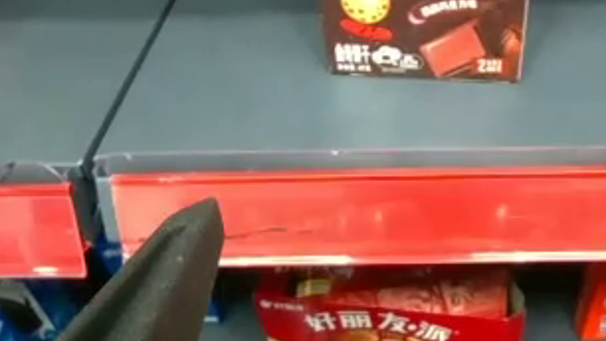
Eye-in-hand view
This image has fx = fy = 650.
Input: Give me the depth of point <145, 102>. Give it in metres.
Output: The camera is 0.324 metres from point <145, 102>.
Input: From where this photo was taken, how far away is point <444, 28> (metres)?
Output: Maybe 0.288 metres.
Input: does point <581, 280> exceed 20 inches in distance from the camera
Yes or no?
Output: yes
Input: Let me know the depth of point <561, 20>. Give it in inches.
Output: Estimated at 13.0 inches.
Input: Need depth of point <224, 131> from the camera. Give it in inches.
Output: I'd say 11.7 inches.
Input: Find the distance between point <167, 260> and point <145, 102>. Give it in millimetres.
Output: Approximately 230 millimetres.
